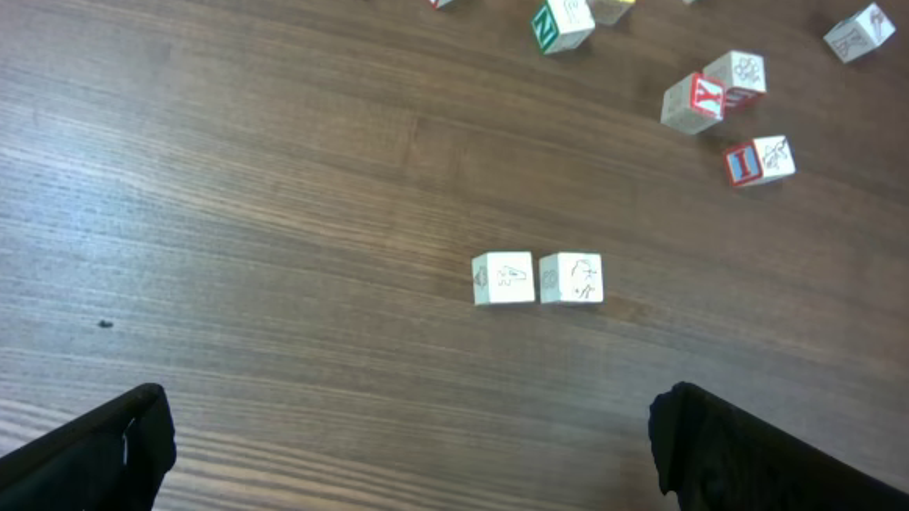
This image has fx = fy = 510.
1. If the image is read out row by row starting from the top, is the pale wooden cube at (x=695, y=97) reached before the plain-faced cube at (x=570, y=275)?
yes
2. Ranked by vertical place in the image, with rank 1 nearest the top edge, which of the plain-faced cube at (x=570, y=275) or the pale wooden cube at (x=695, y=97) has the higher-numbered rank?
the plain-faced cube
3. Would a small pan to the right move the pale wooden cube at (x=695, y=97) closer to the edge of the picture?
no
